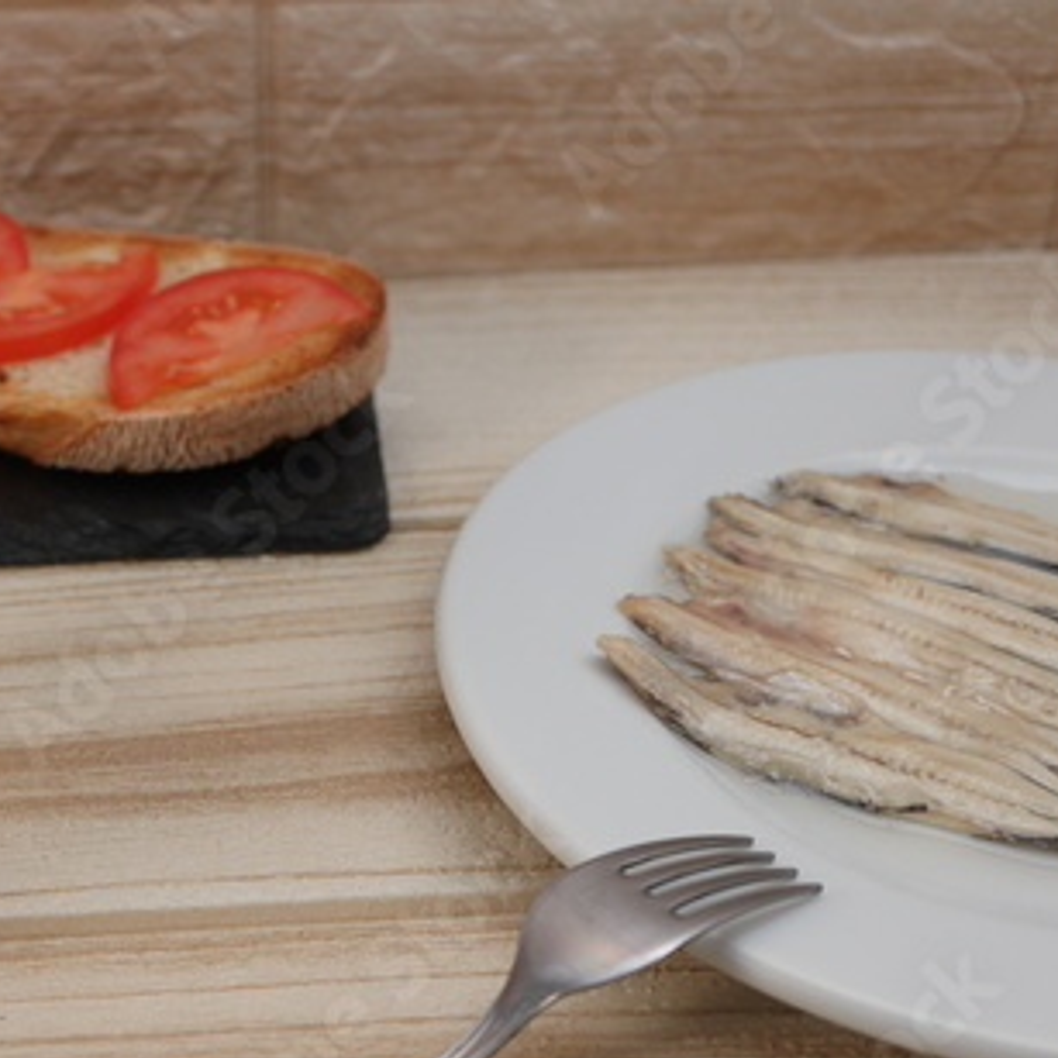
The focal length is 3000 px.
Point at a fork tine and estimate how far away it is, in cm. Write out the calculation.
Pixel: (670, 849)
Edges: (587, 863), (749, 839)
Apparent size = sqrt((749 - 587)^2 + (863 - 839)^2) = 164 px
Real size: about 2.8 cm
Distance = focal length * real size / apparent size = 3000 * 2.8 / 164 = 51.2 cm
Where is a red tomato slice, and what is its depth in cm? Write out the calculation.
Pixel: (218, 325)
Edges: (112, 363), (339, 287)
Apparent size = sqrt((339 - 112)^2 + (363 - 287)^2) = 239 px
Real size: about 5.3 cm
Distance = focal length * real size / apparent size = 3000 * 5.3 / 239 = 66.5 cm
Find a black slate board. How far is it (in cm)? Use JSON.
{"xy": [70, 501], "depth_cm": 64.0}
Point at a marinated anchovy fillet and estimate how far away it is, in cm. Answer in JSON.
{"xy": [856, 690], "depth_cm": 54.8}
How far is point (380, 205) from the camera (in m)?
0.74
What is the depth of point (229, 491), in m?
0.64
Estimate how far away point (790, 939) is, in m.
0.50
